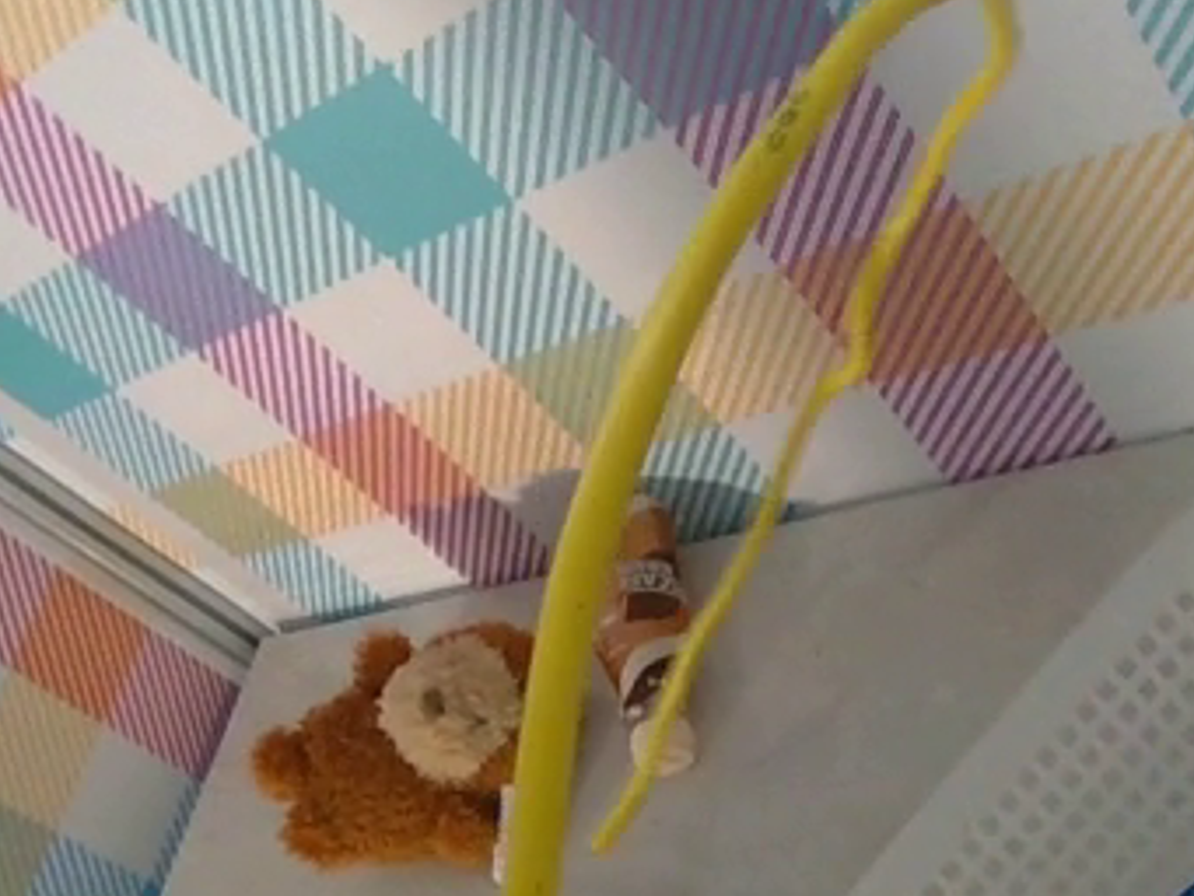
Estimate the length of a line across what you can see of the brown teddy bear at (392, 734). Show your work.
True size ≈ 13.1 cm
Edges: (392, 631), (392, 859)
Apparent size = 859 - 631 = 228 px
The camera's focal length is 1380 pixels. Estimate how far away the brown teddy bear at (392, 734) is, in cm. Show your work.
Distance from the camera = focal length · true size / apparent size = 1380 · 13.1 / 228 = 79.3 cm
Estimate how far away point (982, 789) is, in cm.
47.9
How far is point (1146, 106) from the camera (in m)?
0.50
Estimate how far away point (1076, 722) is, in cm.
48.2
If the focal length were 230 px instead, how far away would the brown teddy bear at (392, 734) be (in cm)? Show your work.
Distance from the camera = focal length · true size / apparent size = 230 · 13.1 / 228 = 13.2 cm
